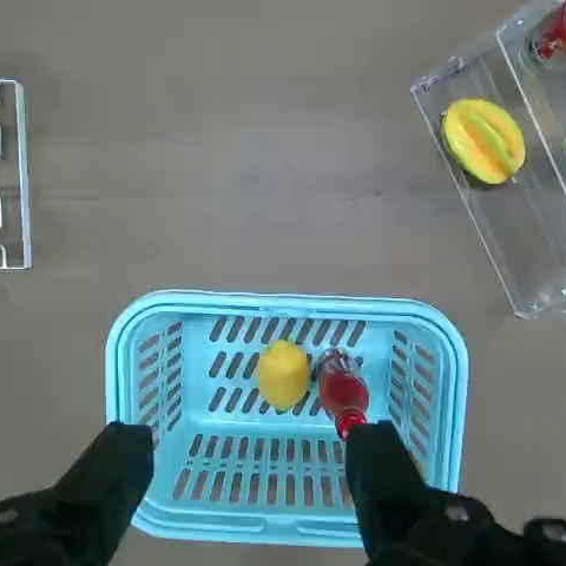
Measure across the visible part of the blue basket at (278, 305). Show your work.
True size ≈ 32.1 cm
Edge pixels: (105, 412), (463, 426)
Apparent size = √((463 − 105)² + (426 − 412)²) = 358 px
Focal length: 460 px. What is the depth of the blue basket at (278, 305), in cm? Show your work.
Distance from the camera = focal length × true size ÷ apparent size = 460 × 32.1 ÷ 358 = 41.2 cm
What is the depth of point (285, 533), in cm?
42.3
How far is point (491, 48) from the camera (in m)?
0.53
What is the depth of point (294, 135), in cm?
55.2
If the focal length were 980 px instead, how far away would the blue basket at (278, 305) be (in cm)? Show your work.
Distance from the camera = focal length × true size ÷ apparent size = 980 × 32.1 ÷ 358 = 87.9 cm
